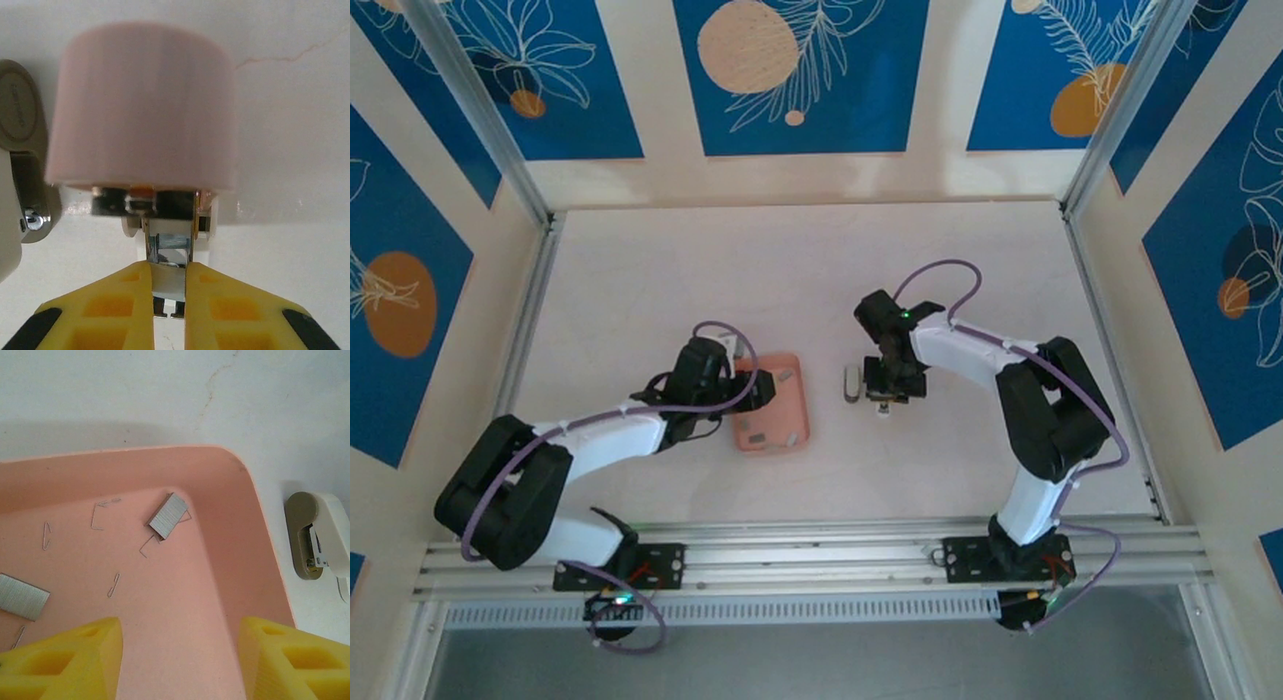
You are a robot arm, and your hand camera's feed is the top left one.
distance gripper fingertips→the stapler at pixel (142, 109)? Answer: About 2.4 in
